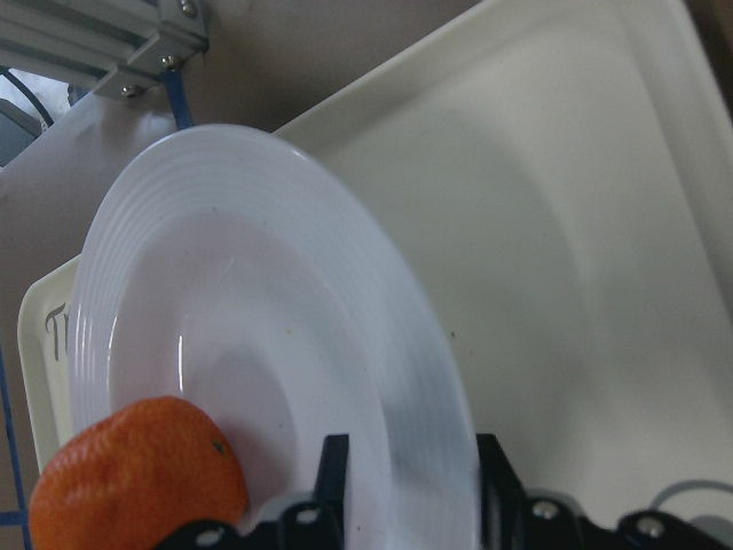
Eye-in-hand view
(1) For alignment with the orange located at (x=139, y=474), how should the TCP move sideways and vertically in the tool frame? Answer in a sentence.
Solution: The lateral and vertical move bringing the gripper in line with the orange located at (x=139, y=474) is 3.6 in left and 0.6 in down.
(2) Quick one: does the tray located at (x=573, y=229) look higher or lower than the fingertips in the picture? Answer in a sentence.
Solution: In the picture, the tray located at (x=573, y=229) appears higher than the fingertips.
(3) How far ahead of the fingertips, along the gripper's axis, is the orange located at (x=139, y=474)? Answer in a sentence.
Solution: The along-axis distance from the fingertips to the orange located at (x=139, y=474) works out to 0.9 in.
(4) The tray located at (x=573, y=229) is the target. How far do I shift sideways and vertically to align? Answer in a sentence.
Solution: Lining the jaws up with the tray located at (x=573, y=229) requires a translation of 2.1 in right and 2.8 in up.
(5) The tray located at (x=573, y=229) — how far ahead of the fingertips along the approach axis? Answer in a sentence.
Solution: The fingertips would draw even with the tray located at (x=573, y=229) after a forward move of 0.6 in.
